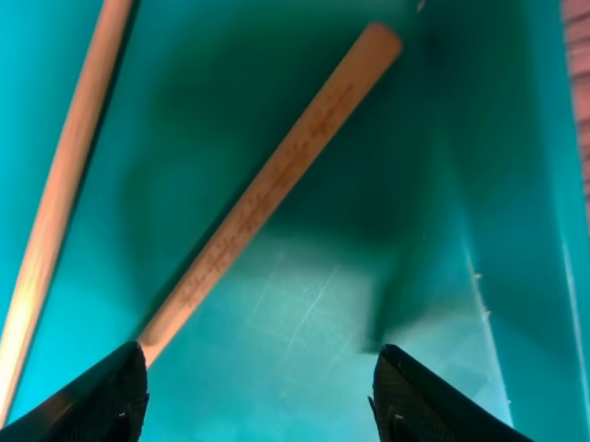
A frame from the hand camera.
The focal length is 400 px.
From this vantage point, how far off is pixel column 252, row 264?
9.8 centimetres
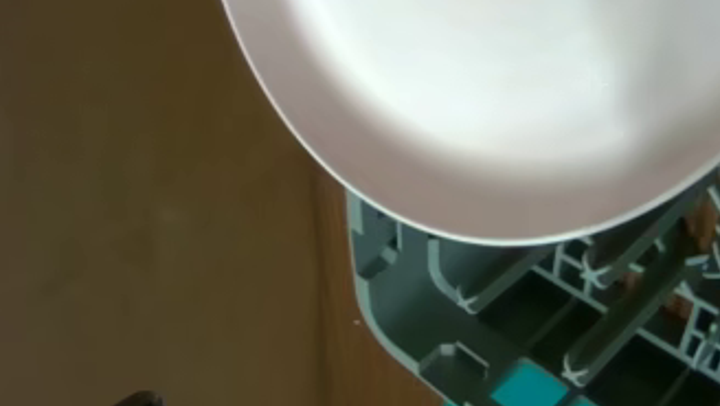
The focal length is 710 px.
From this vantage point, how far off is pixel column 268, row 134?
49.0 centimetres
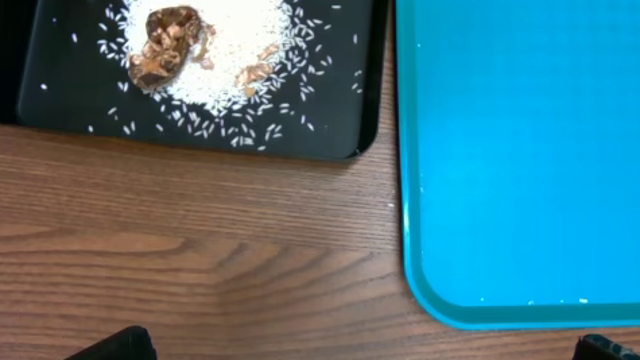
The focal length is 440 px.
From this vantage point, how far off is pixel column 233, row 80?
33.5 centimetres
